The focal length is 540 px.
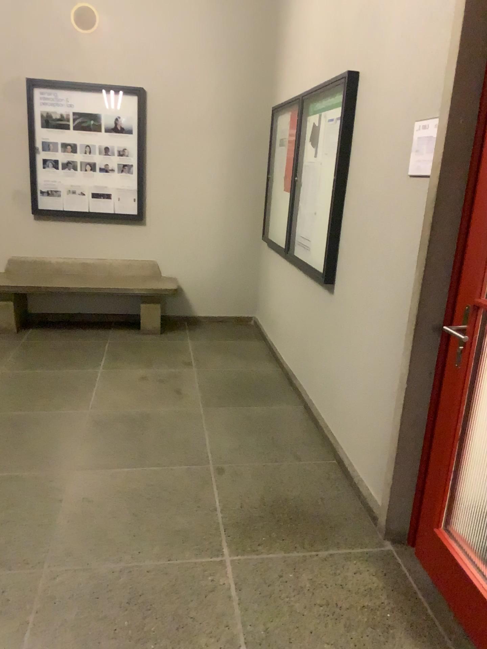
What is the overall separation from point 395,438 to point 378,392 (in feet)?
1.11

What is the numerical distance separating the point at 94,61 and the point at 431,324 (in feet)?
13.1

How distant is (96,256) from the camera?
4.95m

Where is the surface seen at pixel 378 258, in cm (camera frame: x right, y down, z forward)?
(63, -27, 250)

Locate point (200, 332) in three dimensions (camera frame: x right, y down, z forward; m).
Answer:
(-0.39, 0.13, 4.90)

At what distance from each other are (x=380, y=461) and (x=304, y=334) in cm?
137

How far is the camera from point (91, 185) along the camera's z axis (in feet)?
15.8

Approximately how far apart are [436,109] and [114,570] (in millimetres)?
2087

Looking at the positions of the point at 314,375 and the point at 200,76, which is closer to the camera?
the point at 314,375

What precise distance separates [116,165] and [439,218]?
354 cm

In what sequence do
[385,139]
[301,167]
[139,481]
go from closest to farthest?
[385,139] < [139,481] < [301,167]

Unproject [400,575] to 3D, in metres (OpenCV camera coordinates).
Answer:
(0.61, 1.00, 2.08)

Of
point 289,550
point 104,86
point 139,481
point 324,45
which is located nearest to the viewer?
point 289,550

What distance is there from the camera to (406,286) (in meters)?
2.19

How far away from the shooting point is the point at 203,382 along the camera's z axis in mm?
3783

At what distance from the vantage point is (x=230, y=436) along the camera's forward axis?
308 cm

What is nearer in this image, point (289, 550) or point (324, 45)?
point (289, 550)

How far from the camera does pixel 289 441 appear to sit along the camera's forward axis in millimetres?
3057

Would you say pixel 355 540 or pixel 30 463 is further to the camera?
pixel 30 463

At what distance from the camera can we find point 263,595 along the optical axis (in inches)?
76.5

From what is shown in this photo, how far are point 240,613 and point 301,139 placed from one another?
3.04m

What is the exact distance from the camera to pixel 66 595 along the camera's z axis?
1.89 m

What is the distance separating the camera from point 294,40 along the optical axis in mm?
4082
